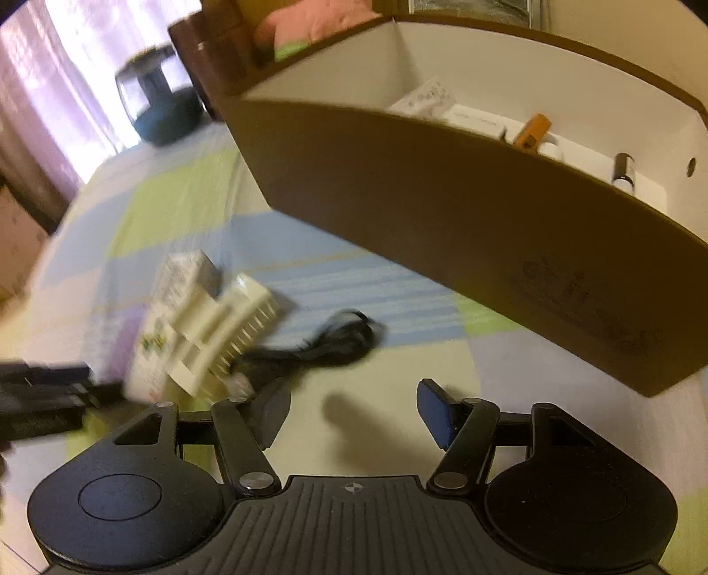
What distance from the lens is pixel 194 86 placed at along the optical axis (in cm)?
37.4

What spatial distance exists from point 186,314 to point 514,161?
8.07 inches

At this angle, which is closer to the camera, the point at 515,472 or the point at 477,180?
the point at 515,472

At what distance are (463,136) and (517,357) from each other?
0.426 feet

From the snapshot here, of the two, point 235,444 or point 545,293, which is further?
point 545,293

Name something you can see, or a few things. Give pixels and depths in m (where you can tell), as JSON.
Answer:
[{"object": "clip", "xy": [221, 331], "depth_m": 0.195}, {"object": "box", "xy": [443, 230], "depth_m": 0.165}, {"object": "cable", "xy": [318, 345]}]

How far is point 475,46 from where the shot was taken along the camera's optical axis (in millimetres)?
242

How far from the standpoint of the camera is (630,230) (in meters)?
0.086

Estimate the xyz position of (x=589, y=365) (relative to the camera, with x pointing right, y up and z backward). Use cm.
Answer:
(14.5, -3.6, -16.4)

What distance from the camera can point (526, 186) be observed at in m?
0.108

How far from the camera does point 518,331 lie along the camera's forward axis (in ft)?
0.610

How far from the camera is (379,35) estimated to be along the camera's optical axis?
263mm

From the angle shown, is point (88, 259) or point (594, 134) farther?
point (88, 259)

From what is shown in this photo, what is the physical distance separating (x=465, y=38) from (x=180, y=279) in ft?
1.159

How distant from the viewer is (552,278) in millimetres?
137

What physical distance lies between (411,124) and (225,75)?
398 millimetres

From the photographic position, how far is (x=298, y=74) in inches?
8.86

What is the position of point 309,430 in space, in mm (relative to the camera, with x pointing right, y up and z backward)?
(-25, -71, -182)
